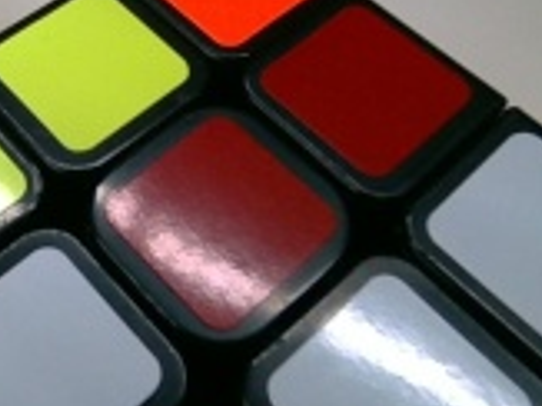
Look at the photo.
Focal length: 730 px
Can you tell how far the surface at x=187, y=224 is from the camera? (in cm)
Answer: Roughly 7.0 cm.
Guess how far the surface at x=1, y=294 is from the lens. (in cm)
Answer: Roughly 6.4 cm.
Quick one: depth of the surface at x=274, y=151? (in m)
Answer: Roughly 0.075 m.
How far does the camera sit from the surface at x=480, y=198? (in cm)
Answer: Roughly 7.7 cm.
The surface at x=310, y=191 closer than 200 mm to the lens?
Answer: Yep.
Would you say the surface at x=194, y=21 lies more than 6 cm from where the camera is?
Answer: Yep.
